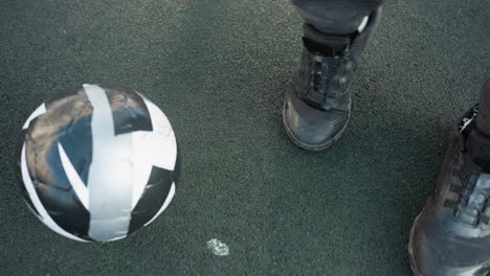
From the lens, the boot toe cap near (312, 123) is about 113cm away.
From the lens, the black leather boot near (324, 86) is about 112cm away.
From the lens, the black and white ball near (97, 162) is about 93cm away.
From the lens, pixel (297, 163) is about 114cm away.
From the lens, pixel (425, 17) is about 133cm away.
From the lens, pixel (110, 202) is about 95cm away.
